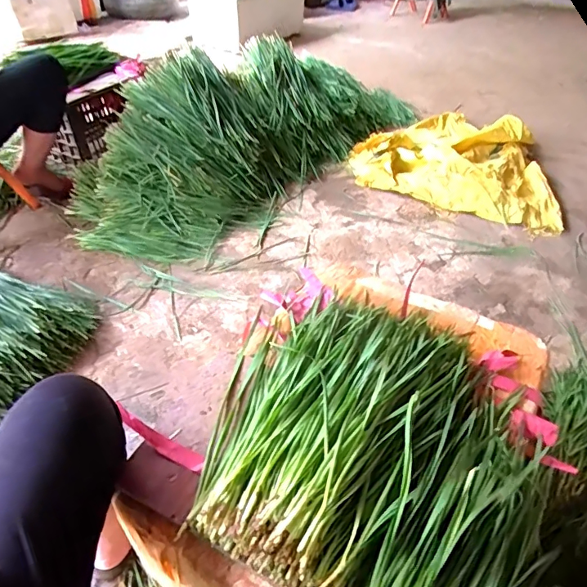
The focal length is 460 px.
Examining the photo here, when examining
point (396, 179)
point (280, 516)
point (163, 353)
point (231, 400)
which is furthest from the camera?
point (396, 179)

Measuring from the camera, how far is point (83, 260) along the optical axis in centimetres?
135.5

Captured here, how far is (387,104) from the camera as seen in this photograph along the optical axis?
84.86 inches

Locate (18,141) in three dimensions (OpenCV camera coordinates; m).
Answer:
(-0.996, -0.549, 1.652)

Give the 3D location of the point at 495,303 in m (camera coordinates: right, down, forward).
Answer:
(0.559, 0.028, 1.265)

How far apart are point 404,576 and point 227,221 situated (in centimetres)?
120.8

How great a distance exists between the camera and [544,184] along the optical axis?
165.1 centimetres

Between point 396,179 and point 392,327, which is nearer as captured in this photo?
point 392,327

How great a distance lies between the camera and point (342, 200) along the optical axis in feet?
5.372

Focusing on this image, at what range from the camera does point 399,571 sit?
16.58 inches

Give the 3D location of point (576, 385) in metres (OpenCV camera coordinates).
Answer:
(0.635, 0.206, 1.023)

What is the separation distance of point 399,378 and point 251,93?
1.425m

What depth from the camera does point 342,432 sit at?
0.512 meters

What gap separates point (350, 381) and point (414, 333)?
0.543ft

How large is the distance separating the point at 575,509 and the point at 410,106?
1.861m

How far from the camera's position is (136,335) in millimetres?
1166

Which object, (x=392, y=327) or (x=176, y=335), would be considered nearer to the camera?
(x=392, y=327)

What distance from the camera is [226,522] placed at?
0.455 meters

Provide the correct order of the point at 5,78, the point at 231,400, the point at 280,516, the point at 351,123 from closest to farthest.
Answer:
the point at 280,516, the point at 231,400, the point at 5,78, the point at 351,123

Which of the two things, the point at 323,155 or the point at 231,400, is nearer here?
the point at 231,400

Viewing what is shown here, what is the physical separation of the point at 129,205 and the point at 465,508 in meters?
1.269

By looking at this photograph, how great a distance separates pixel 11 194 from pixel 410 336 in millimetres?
1382

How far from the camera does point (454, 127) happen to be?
1972 millimetres
